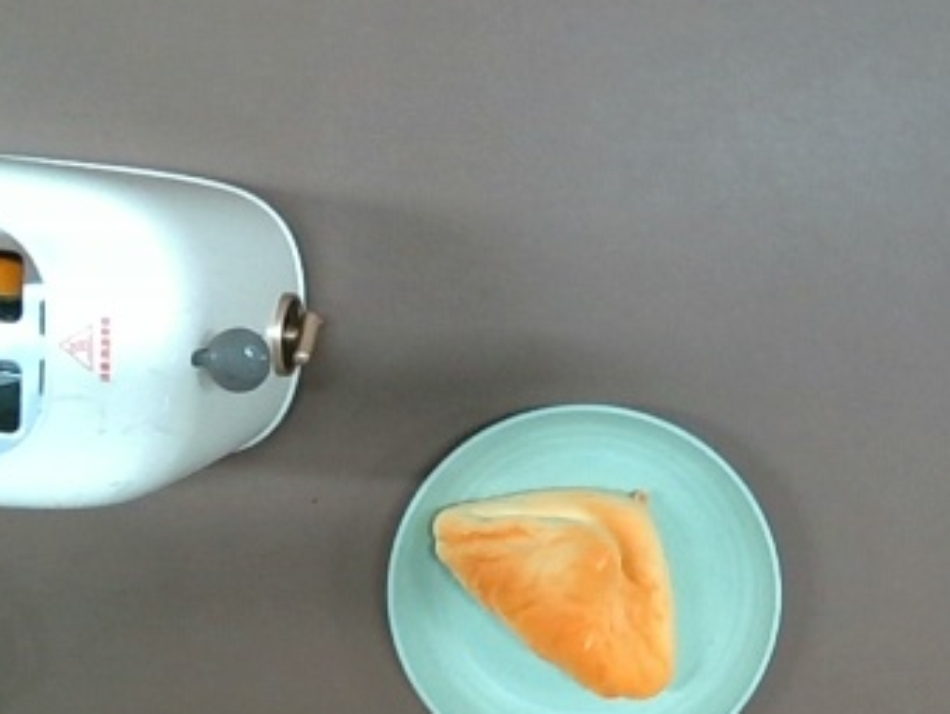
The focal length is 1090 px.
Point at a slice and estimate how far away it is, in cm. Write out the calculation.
Location: (569, 560)
Endpoints: (473, 594), (670, 594)
Size in pixels = 670 - 473 = 197 px
Real size ~ 9.9 cm
Distance from the camera = focal length * real size / size in pixels = 1090 * 9.9 / 197 = 54.8 cm
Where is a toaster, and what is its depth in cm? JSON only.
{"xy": [141, 349], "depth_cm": 39.2}
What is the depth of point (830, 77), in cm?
53.5
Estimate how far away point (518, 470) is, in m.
0.558
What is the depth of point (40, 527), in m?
0.567
